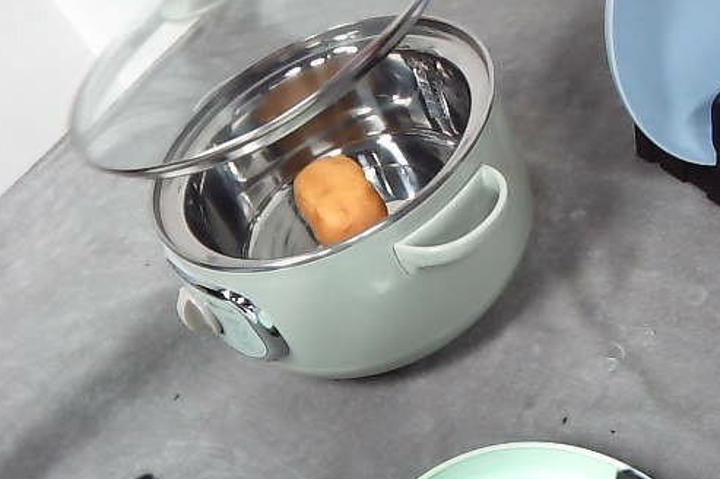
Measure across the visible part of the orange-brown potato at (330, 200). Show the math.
True size ≈ 4.9 cm
Endpoints: (304, 217), (365, 179)
Apparent size = √((365 - 304)² + (217 - 179)²) = 72 px
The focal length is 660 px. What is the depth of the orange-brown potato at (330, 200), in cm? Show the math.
Distance = focal length × true size / apparent size = 660 × 4.9 / 72 = 44.9 cm
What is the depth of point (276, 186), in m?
0.518
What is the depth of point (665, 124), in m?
0.429
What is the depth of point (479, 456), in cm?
37.6
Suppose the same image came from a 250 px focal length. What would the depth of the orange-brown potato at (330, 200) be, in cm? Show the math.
Distance = focal length × true size / apparent size = 250 × 4.9 / 72 = 17.0 cm
